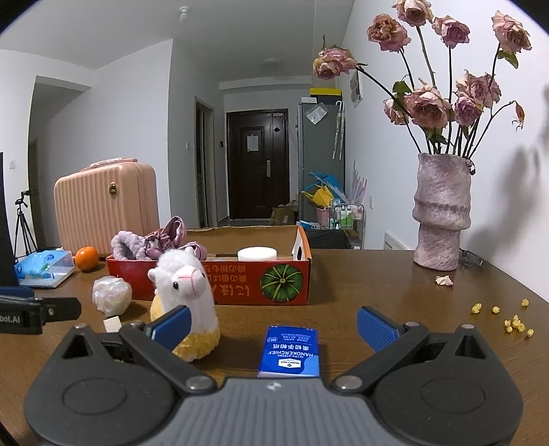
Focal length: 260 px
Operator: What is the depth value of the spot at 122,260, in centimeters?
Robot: 34.2 cm
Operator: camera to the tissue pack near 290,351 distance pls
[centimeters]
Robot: 22.2 cm
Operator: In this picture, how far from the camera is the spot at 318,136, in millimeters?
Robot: 2730 mm
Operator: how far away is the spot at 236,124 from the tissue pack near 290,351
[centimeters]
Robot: 483.9 cm
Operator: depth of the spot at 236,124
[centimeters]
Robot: 435.9 cm
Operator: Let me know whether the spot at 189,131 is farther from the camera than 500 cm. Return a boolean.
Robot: false
